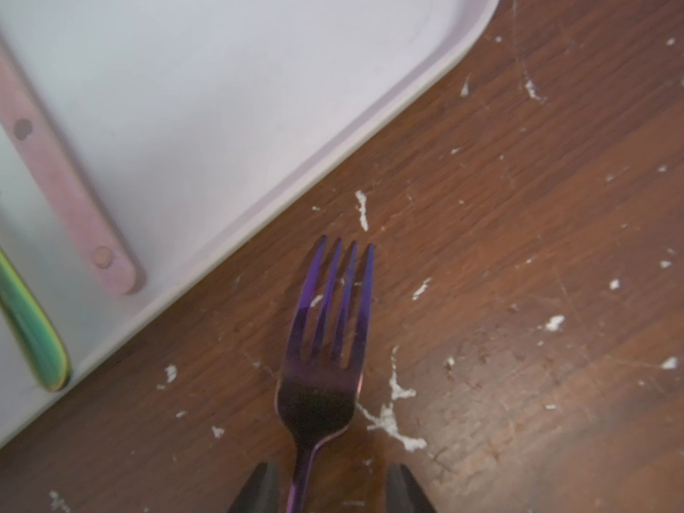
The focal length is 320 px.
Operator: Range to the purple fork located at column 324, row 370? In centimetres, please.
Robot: 9.9 cm.
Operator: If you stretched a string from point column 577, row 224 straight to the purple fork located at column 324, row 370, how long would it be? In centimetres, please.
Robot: 10.1 cm.
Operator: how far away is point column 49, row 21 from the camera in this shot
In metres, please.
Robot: 0.120 m.
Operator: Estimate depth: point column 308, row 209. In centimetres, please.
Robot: 11.6 cm.
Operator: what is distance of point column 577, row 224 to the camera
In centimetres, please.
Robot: 11.7 cm.
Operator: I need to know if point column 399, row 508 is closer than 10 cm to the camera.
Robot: Yes.
